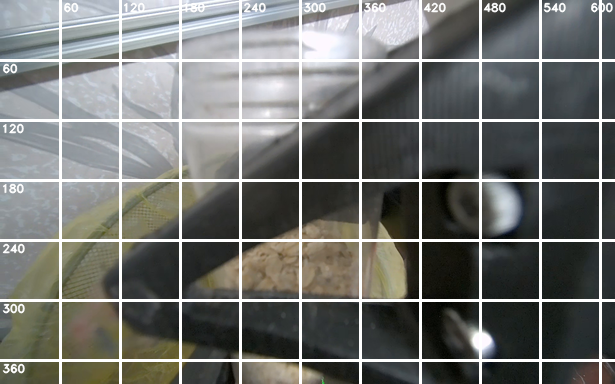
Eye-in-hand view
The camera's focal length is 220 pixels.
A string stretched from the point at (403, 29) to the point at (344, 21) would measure 22.5 centimeters.
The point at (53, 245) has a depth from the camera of 17.4 centimeters.
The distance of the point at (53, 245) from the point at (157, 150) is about 23.3 centimeters.
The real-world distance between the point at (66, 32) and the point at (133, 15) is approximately 6.7 centimeters.
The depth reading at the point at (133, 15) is 25.1 centimeters.
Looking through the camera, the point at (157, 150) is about 37.3 centimeters away.
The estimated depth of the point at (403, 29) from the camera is 57.3 centimeters.
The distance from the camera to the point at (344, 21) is 45.4 centimeters.
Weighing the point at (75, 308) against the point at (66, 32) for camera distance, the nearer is the point at (75, 308).
